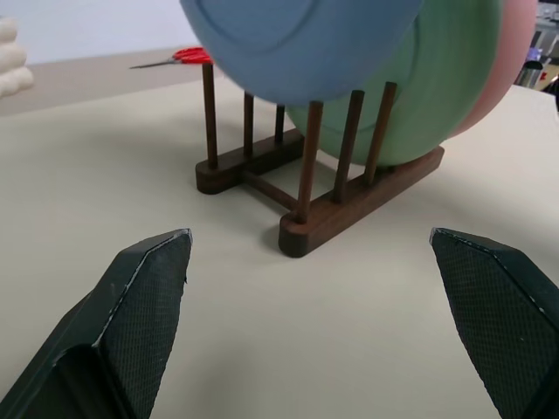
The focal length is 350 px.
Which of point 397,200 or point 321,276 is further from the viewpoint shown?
point 397,200

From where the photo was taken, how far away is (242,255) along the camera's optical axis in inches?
8.77

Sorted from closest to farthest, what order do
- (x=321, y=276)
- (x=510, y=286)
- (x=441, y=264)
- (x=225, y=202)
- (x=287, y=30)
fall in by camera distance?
(x=510, y=286) → (x=441, y=264) → (x=287, y=30) → (x=321, y=276) → (x=225, y=202)

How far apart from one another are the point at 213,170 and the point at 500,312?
0.751ft

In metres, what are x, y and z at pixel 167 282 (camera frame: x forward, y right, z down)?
(0.083, -0.027, 0.018)

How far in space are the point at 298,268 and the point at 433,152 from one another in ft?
0.64

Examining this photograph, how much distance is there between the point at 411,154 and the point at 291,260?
12.6 centimetres

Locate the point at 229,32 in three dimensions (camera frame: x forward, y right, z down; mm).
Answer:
(197, -29, -102)

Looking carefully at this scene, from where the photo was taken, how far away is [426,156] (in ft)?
1.04

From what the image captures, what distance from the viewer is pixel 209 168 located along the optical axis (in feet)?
0.90

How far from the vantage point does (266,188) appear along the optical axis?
10.48 inches

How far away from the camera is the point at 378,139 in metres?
0.25

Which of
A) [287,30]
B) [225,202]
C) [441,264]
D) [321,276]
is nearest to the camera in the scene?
[441,264]

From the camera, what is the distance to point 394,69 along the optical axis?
228 mm

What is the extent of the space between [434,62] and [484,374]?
0.19m

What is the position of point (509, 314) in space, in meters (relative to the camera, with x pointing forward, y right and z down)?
(0.068, 0.046, 0.021)

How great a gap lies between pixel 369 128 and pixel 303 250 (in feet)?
0.35

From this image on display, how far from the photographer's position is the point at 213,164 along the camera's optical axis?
0.27m

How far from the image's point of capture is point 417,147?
10.01 inches

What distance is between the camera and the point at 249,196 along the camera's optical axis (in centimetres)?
27.7

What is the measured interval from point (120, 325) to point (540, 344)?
75 mm

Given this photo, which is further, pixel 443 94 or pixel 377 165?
pixel 377 165
